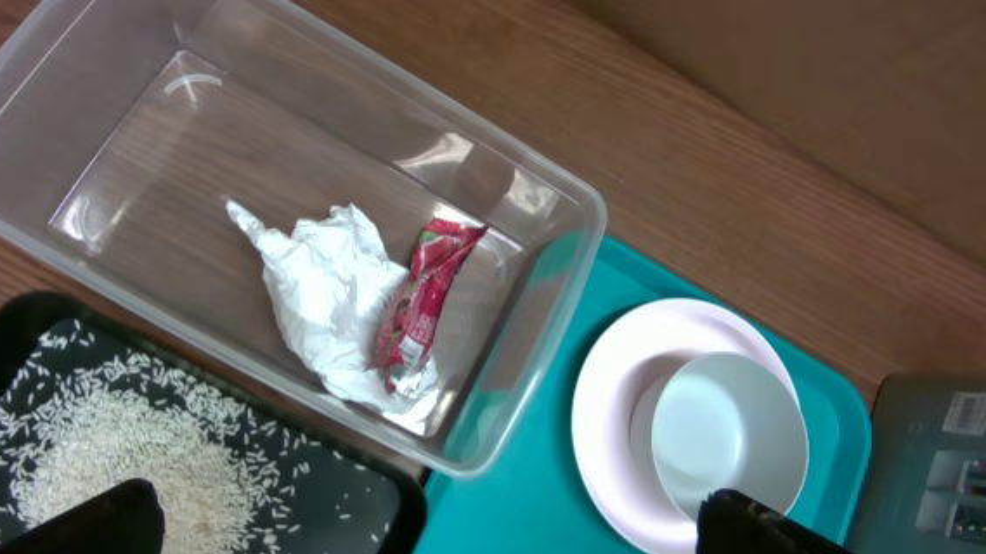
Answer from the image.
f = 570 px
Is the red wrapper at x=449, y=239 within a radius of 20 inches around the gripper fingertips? yes
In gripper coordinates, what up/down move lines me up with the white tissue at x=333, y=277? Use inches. down 2.4 inches
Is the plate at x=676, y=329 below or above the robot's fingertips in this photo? above
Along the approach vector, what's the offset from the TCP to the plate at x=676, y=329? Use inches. 11.9 inches
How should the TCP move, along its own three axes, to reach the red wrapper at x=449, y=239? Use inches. right 0.4 inches, down 2.1 inches, forward 12.0 inches
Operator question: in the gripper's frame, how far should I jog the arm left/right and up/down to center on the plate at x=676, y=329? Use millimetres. right 181 millimetres, down 124 millimetres
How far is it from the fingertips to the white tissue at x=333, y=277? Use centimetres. 26.4 centimetres
